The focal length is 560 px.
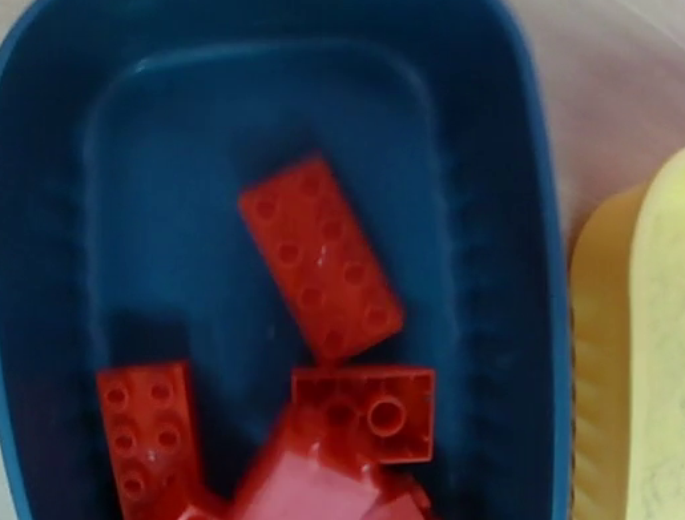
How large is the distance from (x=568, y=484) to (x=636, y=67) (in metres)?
0.20

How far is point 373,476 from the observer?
6.65 inches

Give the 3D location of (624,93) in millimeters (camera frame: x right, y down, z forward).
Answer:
(133, -81, 229)

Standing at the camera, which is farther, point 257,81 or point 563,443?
point 257,81

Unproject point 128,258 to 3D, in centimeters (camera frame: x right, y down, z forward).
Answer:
(-7.9, -0.1, 19.6)

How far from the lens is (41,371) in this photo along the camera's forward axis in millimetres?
153

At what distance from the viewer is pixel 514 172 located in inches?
6.41

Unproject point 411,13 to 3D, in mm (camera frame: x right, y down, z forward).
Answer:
(25, -87, 182)

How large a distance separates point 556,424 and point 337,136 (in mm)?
128

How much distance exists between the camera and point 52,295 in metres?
0.17

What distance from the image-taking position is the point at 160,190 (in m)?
0.20

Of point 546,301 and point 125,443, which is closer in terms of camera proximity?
point 546,301

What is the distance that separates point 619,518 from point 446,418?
7.8 cm

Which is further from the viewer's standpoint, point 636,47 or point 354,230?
point 636,47

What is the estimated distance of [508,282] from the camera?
0.567 feet

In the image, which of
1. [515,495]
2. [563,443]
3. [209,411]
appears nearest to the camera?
[563,443]

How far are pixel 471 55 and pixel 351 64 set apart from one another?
0.05m

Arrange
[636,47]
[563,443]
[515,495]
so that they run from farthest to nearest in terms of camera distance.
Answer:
1. [636,47]
2. [515,495]
3. [563,443]

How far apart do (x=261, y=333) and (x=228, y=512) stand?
0.216 feet

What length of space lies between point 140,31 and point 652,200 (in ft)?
0.60

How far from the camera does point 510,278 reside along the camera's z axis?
171mm

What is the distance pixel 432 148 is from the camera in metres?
0.21

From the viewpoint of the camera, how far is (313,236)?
18.7 centimetres
